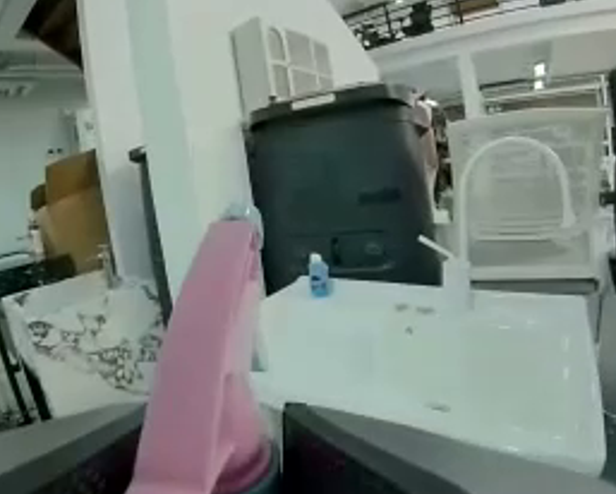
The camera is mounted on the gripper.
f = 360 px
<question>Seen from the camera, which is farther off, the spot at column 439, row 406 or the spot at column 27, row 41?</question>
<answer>the spot at column 27, row 41</answer>
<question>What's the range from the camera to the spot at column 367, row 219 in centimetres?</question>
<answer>109.5 centimeters</answer>
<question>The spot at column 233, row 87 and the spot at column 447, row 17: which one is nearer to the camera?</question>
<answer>the spot at column 233, row 87</answer>
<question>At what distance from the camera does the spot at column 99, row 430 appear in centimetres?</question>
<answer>7.5 centimeters</answer>
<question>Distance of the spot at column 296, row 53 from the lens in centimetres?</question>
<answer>253.5 centimeters</answer>
